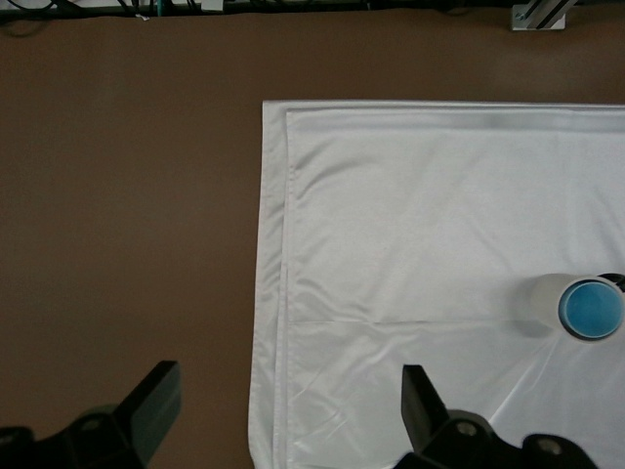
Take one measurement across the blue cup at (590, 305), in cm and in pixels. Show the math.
True span: about 8.2 cm
Opposite edges: (590, 280), (590, 340)
Span in the image = 340 - 280 = 60 px
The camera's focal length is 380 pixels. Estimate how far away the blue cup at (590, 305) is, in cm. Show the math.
Distance from the camera = focal length * true span / span in the image = 380 * 8.2 / 60 = 51.9 cm
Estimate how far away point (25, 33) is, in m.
0.680
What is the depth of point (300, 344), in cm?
63.7
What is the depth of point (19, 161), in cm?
68.0
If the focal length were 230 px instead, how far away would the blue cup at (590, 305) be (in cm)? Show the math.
Distance from the camera = focal length * true span / span in the image = 230 * 8.2 / 60 = 31.4 cm
